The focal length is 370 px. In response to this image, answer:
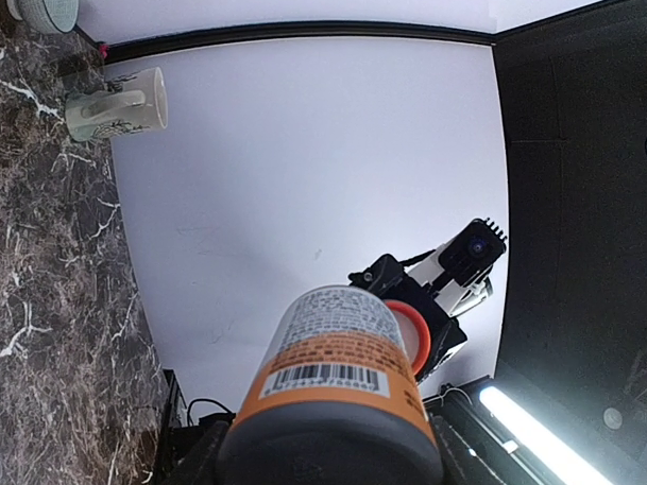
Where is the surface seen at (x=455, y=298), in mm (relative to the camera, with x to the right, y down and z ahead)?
(110, 47, 288)

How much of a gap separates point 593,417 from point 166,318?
9.387 ft

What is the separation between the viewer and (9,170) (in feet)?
0.843

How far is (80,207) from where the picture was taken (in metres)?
0.433

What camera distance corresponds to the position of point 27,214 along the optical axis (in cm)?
28.8

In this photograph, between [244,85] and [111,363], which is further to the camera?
[244,85]

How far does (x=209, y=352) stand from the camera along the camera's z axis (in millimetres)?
801

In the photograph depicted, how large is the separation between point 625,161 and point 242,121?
2215 millimetres

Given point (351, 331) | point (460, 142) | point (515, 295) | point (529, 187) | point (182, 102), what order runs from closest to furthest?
point (351, 331) → point (182, 102) → point (460, 142) → point (529, 187) → point (515, 295)

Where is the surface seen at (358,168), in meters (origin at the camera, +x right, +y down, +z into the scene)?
(0.078, -0.165, 0.797)

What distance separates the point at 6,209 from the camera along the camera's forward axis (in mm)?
252

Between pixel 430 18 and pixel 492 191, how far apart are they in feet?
1.541

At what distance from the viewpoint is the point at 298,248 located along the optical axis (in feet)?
2.633

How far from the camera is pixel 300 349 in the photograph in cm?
9.0

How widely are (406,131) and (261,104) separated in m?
0.333

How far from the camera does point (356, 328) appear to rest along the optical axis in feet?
0.329

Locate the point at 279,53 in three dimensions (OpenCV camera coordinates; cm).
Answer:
(-9.2, -40.2, 70.3)

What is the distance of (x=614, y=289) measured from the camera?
1.889 metres

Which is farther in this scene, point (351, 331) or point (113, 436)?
point (113, 436)

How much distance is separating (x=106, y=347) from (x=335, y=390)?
1.640 feet

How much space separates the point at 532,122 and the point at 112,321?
9.715 ft

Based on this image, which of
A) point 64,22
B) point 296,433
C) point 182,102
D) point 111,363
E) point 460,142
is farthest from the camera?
point 460,142

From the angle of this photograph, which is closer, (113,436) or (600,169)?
(113,436)
